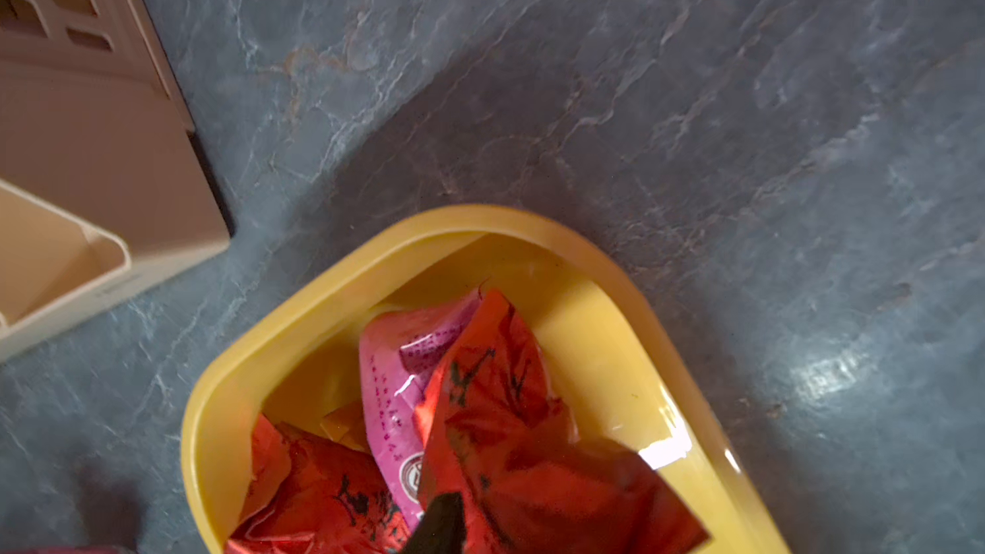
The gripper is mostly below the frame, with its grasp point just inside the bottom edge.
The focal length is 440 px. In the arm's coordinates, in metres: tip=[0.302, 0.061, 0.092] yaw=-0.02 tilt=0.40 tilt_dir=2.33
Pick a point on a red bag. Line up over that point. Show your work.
Red bag: pixel (320, 534)
Going straight down, the gripper lands at: (528, 523)
Gap right in the image ≈ -0.072 m
Gap up in the image ≈ -0.034 m
Image right, in the arm's axes = (cos(yaw), sin(yaw)) = (cos(-0.02), sin(-0.02)) = (1.000, -0.020)
Image up, in the arm's axes = (-sin(yaw), cos(yaw)) = (0.020, 1.000)
Move = gap right × image right + gap up × image up = -0.072 × (1.000, -0.020) + (-0.034) × (0.020, 1.000) = (-0.073, -0.033) m
Target = tip + move = (0.302, 0.061) + (-0.073, -0.033) = (0.229, 0.028) m
Distance to move = √((-0.073)² + (-0.033)²) = 0.080 m
Already lined up (within 0.02 m)? 0.080 ≥ 0.02, so no
